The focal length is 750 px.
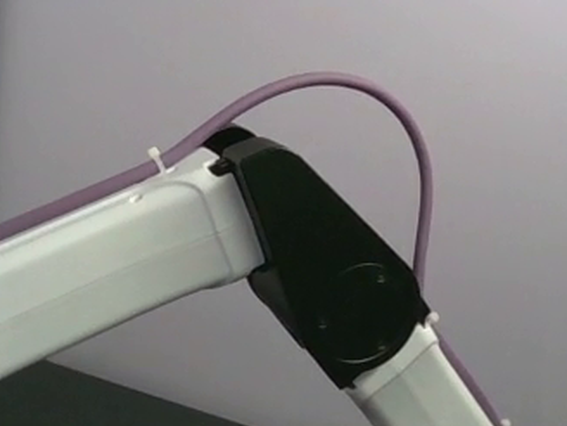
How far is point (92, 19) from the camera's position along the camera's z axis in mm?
904

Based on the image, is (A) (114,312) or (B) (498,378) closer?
(A) (114,312)

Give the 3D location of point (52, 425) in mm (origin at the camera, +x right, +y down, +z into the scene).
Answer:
(-242, 222, 777)

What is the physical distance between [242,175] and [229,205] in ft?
0.058

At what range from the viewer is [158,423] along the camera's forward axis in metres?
0.820

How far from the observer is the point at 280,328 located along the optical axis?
0.863 meters

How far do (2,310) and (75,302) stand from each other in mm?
29

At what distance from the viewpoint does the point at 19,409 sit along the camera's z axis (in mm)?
798

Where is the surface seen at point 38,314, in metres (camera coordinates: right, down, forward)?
(-0.104, 0.043, 0.318)

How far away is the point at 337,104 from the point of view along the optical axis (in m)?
0.828

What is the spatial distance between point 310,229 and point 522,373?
0.550 meters

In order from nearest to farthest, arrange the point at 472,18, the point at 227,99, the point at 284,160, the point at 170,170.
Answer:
the point at 284,160 → the point at 170,170 → the point at 472,18 → the point at 227,99

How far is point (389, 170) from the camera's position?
81.8cm

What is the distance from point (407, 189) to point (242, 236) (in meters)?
0.505

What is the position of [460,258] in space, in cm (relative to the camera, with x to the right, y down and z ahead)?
(18.9, 5.0, 80.3)

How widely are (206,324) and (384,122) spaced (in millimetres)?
314

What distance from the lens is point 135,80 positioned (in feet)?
2.942

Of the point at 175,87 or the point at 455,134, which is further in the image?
the point at 175,87

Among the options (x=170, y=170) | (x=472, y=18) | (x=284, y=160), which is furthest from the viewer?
(x=472, y=18)

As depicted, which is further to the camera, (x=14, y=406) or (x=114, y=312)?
(x=14, y=406)

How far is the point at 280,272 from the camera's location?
1.086 feet

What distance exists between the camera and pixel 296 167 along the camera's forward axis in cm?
32.2

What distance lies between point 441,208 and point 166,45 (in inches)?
14.29
